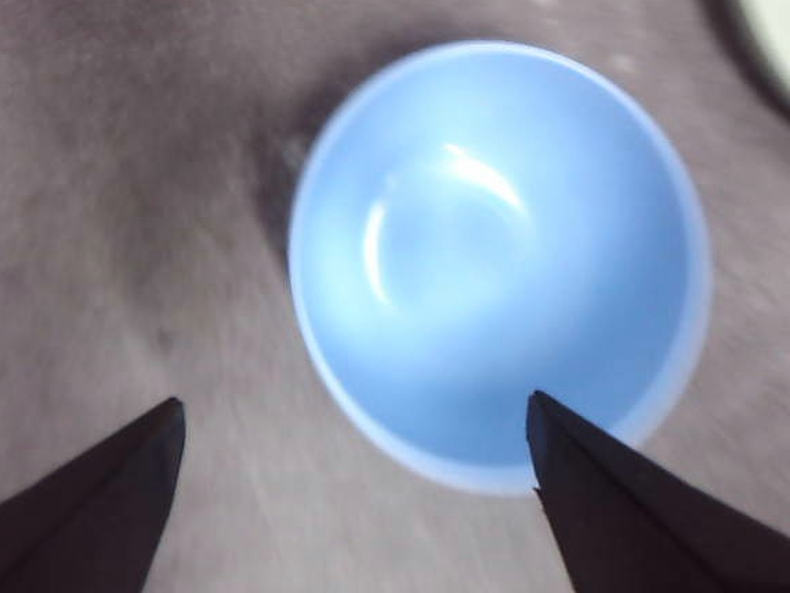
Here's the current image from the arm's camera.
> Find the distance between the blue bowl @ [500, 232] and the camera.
24.7 cm.
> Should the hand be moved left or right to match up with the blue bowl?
Right.
